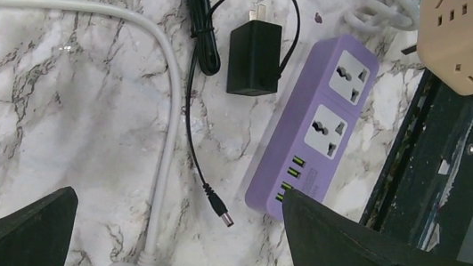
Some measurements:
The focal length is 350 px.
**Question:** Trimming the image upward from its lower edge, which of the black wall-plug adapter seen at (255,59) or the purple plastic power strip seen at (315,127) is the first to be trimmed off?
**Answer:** The purple plastic power strip

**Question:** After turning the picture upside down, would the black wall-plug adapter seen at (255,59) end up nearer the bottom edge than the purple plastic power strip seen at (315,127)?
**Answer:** Yes

